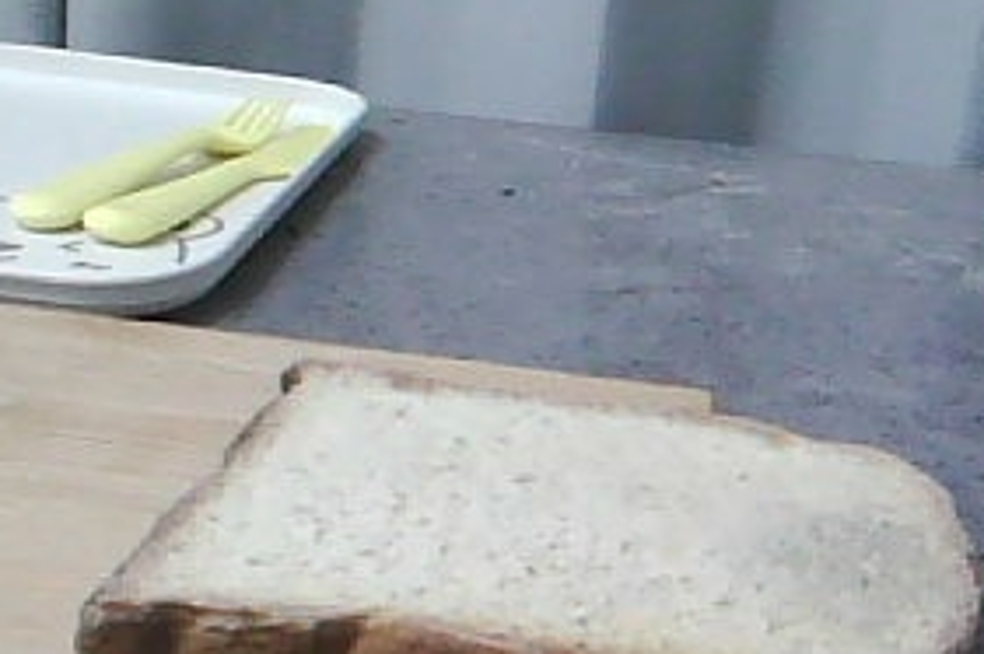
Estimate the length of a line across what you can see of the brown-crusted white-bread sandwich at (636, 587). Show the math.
True size ≈ 13.6 cm
Edges: (155, 526), (975, 631)
Apparent size = √((975 - 155)² + (631 - 526)²) = 827 px
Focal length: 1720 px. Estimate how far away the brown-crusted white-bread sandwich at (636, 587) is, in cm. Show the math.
Depth = focal length × true size / apparent size = 1720 × 13.6 / 827 = 28.3 cm
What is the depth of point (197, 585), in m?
0.268
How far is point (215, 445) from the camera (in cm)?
35.7
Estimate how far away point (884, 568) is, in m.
0.298
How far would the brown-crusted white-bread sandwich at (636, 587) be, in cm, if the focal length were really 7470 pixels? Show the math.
Depth = focal length × true size / apparent size = 7470 × 13.6 / 827 = 122.8 cm
